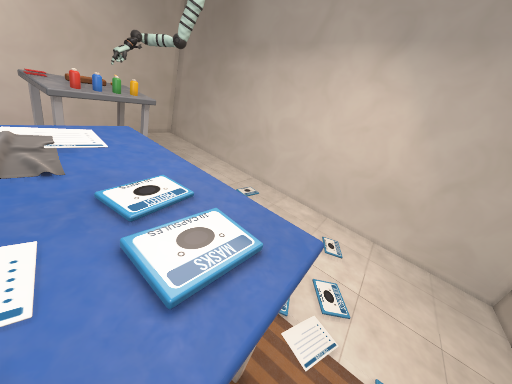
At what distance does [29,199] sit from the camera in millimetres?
461

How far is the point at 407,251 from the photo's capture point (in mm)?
2048

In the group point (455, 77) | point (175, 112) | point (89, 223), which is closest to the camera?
point (89, 223)

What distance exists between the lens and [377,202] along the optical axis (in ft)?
6.862

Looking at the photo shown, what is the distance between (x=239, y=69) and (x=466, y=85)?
2.059 meters

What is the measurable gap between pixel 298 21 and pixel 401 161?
1.605m

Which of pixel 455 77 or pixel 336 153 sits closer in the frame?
pixel 455 77

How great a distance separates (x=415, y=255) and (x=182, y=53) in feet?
11.689

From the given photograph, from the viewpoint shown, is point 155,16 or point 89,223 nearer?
point 89,223

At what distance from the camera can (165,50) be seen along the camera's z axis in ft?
9.358

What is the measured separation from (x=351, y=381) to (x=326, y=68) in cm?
227.4

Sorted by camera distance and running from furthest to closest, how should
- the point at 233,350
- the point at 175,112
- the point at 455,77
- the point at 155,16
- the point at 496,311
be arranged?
the point at 175,112 > the point at 155,16 > the point at 496,311 > the point at 455,77 > the point at 233,350

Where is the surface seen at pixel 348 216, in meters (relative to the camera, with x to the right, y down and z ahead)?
(0.941, 0.249, 2.269)

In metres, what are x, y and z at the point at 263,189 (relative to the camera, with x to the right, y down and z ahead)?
(0.087, -0.029, 2.577)

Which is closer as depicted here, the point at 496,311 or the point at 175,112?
the point at 496,311

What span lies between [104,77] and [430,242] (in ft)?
11.970

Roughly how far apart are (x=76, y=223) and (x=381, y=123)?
7.133 ft

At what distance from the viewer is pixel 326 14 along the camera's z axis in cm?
197.0

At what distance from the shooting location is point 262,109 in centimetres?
252.4

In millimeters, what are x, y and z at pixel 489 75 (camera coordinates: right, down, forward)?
(1597, -797, 1526)

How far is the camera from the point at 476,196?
5.588 ft

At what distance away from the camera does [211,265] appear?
1.352ft

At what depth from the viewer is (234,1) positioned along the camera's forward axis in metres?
2.412
